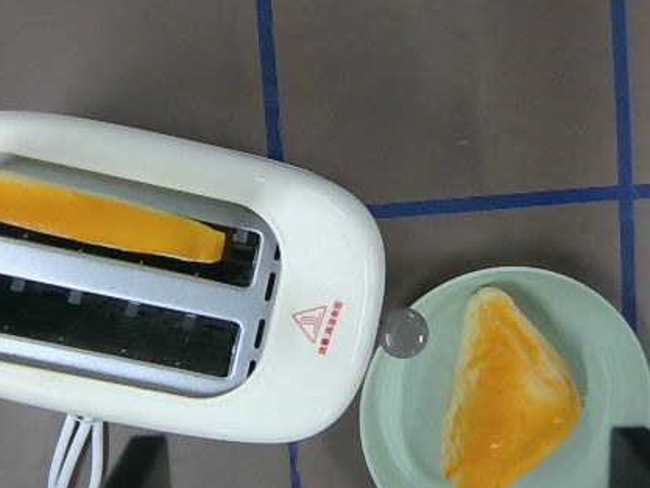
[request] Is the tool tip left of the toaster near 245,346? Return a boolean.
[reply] False
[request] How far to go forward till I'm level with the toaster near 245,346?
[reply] Looks like 16.7 cm.
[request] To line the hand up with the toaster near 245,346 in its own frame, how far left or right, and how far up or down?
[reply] Go 5.2 cm to the left and 3.1 cm down.
